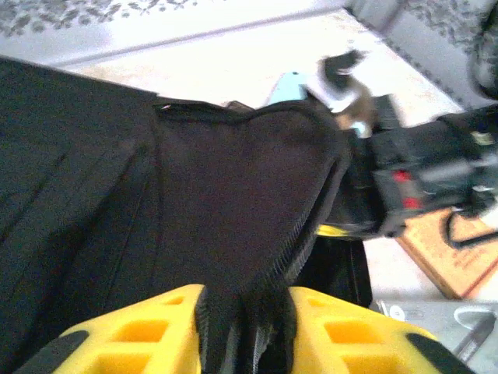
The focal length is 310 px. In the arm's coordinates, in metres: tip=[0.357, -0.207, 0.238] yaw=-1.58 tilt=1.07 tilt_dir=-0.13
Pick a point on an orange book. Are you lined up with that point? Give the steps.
Orange book: pixel (459, 272)
Going straight down, the gripper lands at: (195, 365)
Offset right in the image ≈ 0.294 m
Offset up in the image ≈ 0.097 m
Image right, in the arm's axes = (cos(yaw), sin(yaw)) = (cos(-1.58), sin(-1.58)) = (-0.009, -1.000)
Image up, in the arm's axes = (-sin(yaw), cos(yaw)) = (1.000, -0.009)
Move = offset right * image right + offset up * image up = 0.294 * (-0.009, -1.000) + 0.097 * (1.000, -0.009) = (0.094, -0.295) m
New position = tip + move = (0.357, -0.207) + (0.094, -0.295) = (0.451, -0.502) m
Length of the move = sqrt(0.094^2 + (-0.295)^2) = 0.310 m
Lined up (within 0.02 m)? 0.310 >= 0.02, so no
